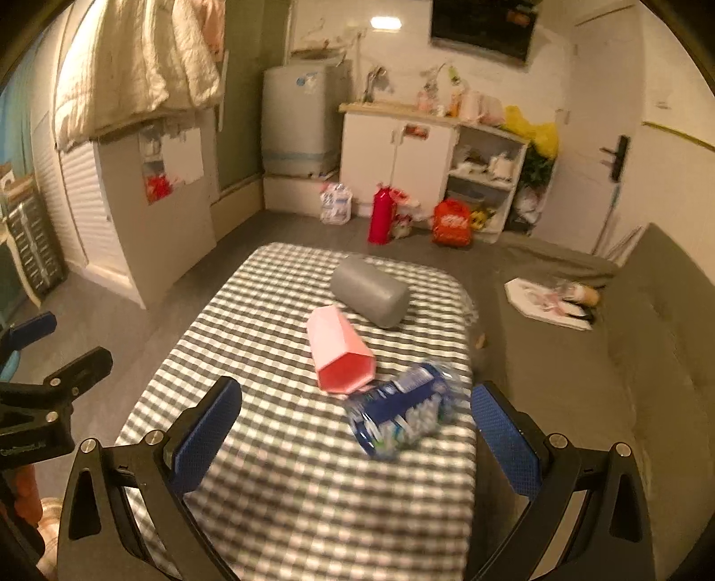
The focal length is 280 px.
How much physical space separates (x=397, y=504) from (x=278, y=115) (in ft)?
6.497

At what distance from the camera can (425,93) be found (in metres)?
1.366

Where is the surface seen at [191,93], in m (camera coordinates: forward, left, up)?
(0.679, 0.632, 0.787)

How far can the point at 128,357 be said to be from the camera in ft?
2.697

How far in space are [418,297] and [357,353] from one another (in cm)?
20.9

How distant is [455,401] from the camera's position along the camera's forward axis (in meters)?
0.246

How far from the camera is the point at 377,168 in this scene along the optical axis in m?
1.687

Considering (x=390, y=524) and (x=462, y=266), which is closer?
(x=390, y=524)

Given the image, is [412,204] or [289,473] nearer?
[289,473]

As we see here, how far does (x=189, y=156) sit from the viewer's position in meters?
1.061

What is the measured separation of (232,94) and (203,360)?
1682mm

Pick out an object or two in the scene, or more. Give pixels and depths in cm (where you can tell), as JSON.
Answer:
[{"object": "bottle", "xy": [582, 293], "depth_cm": 78.3}, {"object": "grey sofa", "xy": [626, 357]}, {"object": "pink hexagonal cup", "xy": [339, 351], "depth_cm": 27.4}, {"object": "blue printed cup", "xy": [404, 409], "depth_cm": 22.7}, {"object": "grey cup", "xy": [370, 291], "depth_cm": 36.4}, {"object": "checkered table", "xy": [277, 469], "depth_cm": 22.8}]

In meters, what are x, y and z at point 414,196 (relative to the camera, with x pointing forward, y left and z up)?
(1.742, -0.378, 0.697)

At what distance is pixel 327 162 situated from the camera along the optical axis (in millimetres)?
1722

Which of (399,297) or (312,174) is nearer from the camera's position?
(399,297)

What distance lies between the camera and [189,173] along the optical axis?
1.107m

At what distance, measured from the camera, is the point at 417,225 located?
1865mm

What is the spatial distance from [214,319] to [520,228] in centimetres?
217.1
